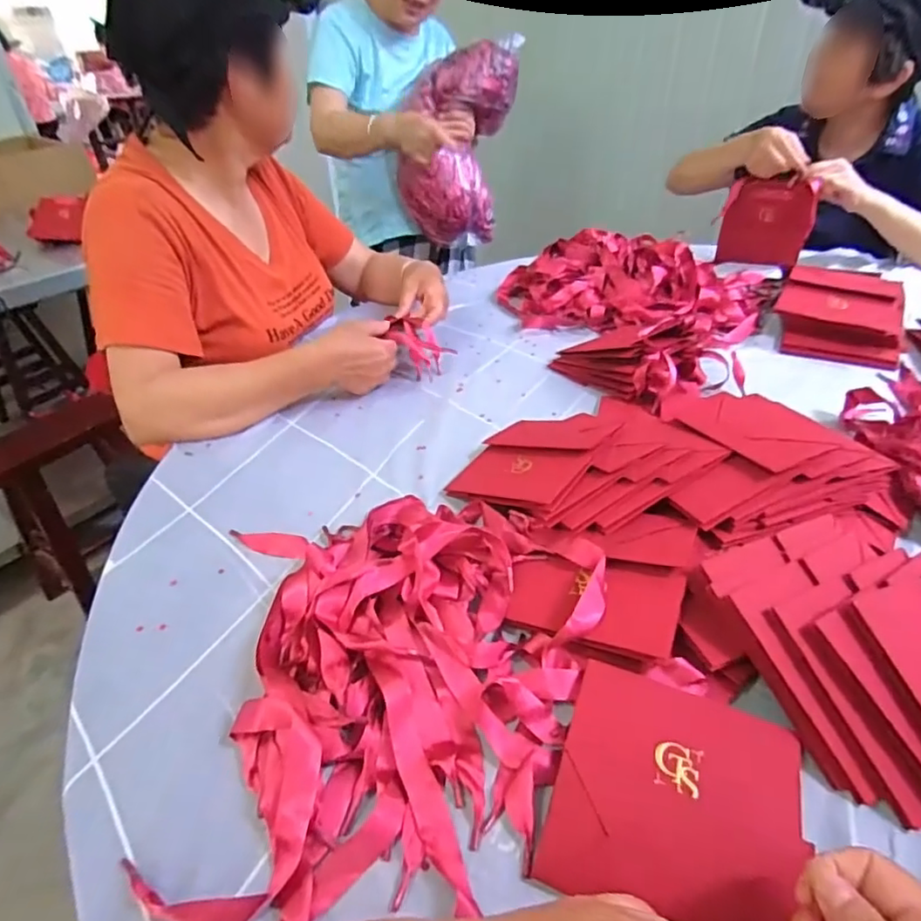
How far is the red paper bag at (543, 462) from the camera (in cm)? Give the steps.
Edges: (446, 490), (618, 426)
True size ≈ 18.5 cm
Apparent size = √((618 - 446)² + (490 - 426)²) = 184 px
Focal length ≈ 580 px
Distance from the camera = focal length · true size / apparent size = 580 · 18.5 / 184 = 58.3 cm
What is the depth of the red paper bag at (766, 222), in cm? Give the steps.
Edges: (721, 221), (815, 221)
True size ≈ 17.0 cm
Apparent size = 815 - 721 = 94 px
Distance from the camera = focal length · true size / apparent size = 580 · 17.0 / 94 = 104.9 cm
